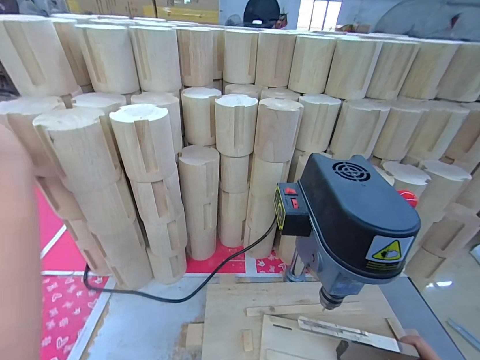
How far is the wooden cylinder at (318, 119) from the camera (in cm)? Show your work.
Opposite edges: (319, 94), (319, 152)
Physical span ≈ 12.1 cm
Span in the image = 152 - 94 = 58 px
Focal length ≈ 220 px
Depth = focal length × physical span / span in the image = 220 × 12.1 / 58 = 45.9 cm
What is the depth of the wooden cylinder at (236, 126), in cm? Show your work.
Opposite edges: (236, 94), (236, 157)
Physical span ≈ 12.5 cm
Span in the image = 157 - 94 = 63 px
Depth = focal length × physical span / span in the image = 220 × 12.5 / 63 = 43.7 cm
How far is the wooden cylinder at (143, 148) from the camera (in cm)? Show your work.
Opposite edges: (136, 104), (155, 181)
Physical span ≈ 12.6 cm
Span in the image = √((155 - 136)² + (181 - 104)²) = 79 px
Depth = focal length × physical span / span in the image = 220 × 12.6 / 79 = 35.1 cm
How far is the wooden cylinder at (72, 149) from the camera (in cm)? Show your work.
Opposite edges: (65, 109), (93, 191)
Physical span ≈ 12.5 cm
Span in the image = √((93 - 65)² + (191 - 109)²) = 87 px
Depth = focal length × physical span / span in the image = 220 × 12.5 / 87 = 31.6 cm
